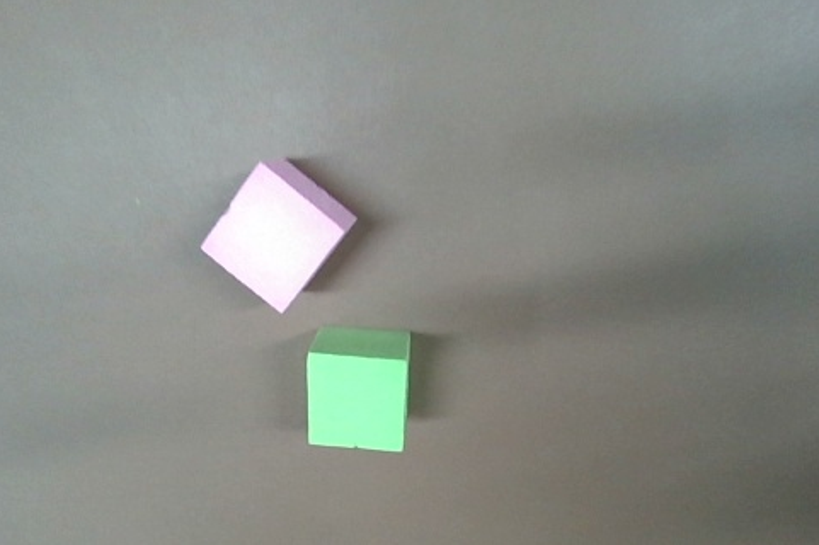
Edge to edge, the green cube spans 5.9 cm.
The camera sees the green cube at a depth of 39.1 cm.
